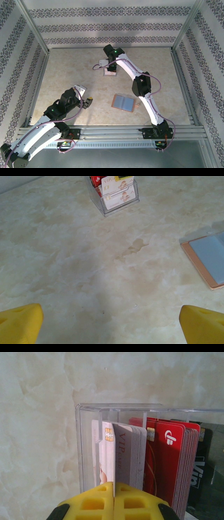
[request] How far away from the viewer does the thin grey vip plastic card at pixel <123, 453> sit, in inches?
[reply] 4.1
[request] Need depth of the spot at pixel <9, 411> from the camera. Measure in inches.
[reply] 4.9
[request] Distance between the thin grey vip plastic card at pixel <123, 453> and the spot at pixel <180, 483> please
Measure in inches.
[reply] 1.9
[request] Next, the distance between the spot at pixel <28, 382> and the spot at pixel <9, 411>. Measure in inches.
[reply] 1.3
